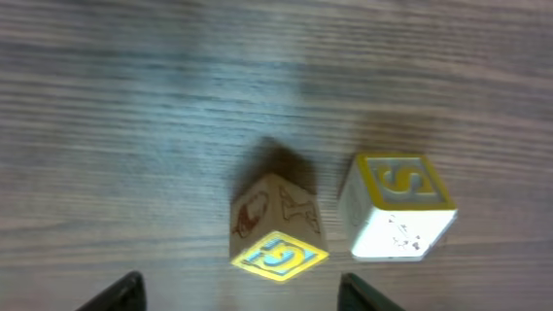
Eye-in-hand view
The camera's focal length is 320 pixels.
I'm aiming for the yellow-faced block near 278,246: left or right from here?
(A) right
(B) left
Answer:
A
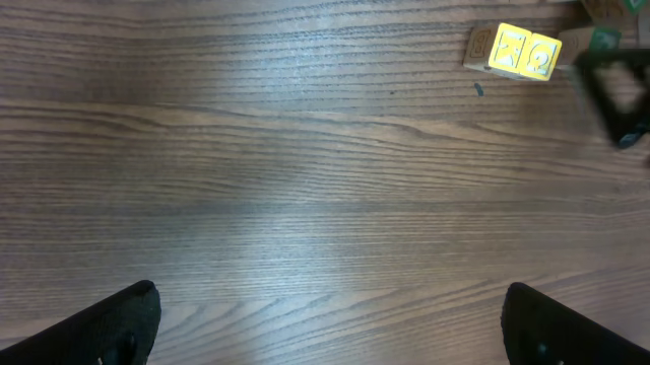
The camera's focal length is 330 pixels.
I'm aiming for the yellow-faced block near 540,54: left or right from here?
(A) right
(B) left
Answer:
A
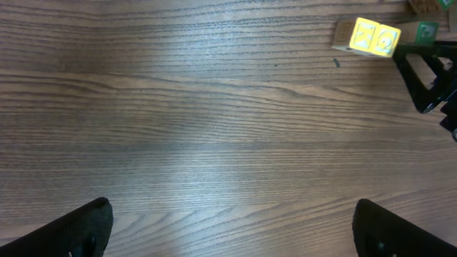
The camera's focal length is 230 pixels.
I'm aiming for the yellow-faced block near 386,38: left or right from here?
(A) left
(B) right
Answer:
B
